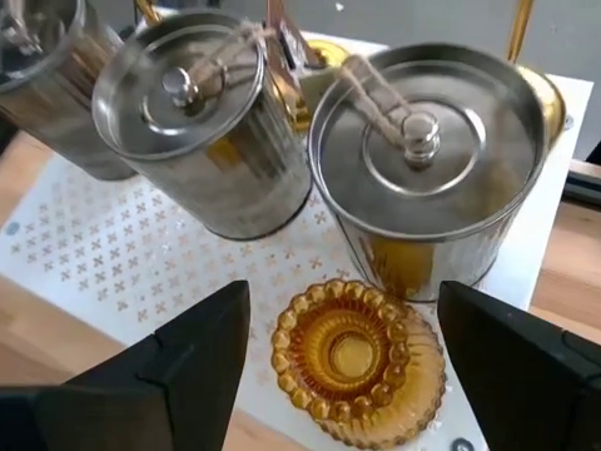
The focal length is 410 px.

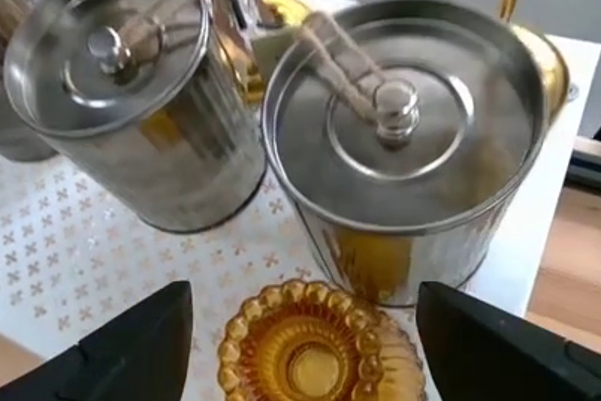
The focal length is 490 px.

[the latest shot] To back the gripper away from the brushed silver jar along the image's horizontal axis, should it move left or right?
left

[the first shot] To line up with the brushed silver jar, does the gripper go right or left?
right

